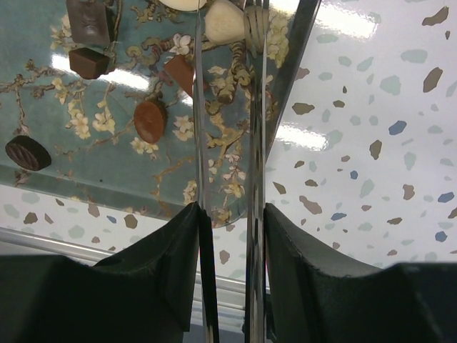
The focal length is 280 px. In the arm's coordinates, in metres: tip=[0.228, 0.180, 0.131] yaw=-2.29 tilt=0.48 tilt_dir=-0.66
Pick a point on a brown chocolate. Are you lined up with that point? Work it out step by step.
Brown chocolate: at (23, 149)
Going straight down, the gripper lands at: (236, 144)
Error right in the picture ≈ -0.191 m
Error up in the picture ≈ -0.002 m
Picture right, in the arm's axes = (cos(yaw), sin(yaw)) = (cos(-2.29), sin(-2.29)) = (-0.659, -0.752)
Picture up, in the arm's axes = (-sin(yaw), cos(yaw)) = (0.752, -0.659)
Move = error right × picture right + error up × picture up = -0.191 × (-0.659, -0.752) + (-0.002) × (0.752, -0.659) = (0.124, 0.145) m
Goal = tip + move = (0.228, 0.180) + (0.124, 0.145) = (0.352, 0.325) m
Distance to move = √(0.124² + 0.145²) = 0.191 m
Lined up (within 0.02 m)? 0.191 ≥ 0.02, so no
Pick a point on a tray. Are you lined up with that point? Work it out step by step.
Tray: at (78, 117)
Going straight down, the gripper lands at: (236, 144)
Error right in the picture ≈ -0.140 m
Error up in the picture ≈ 0.025 m
Picture right, in the arm's axes = (cos(yaw), sin(yaw)) = (cos(-2.29), sin(-2.29)) = (-0.659, -0.752)
Picture up, in the arm's axes = (-sin(yaw), cos(yaw)) = (0.752, -0.659)
Move = error right × picture right + error up × picture up = -0.140 × (-0.659, -0.752) + 0.025 × (0.752, -0.659) = (0.111, 0.089) m
Goal = tip + move = (0.228, 0.180) + (0.111, 0.089) = (0.339, 0.269) m
Distance to move = √(0.111² + 0.089²) = 0.142 m
Lined up (within 0.02 m)? 0.142 ≥ 0.02, so no
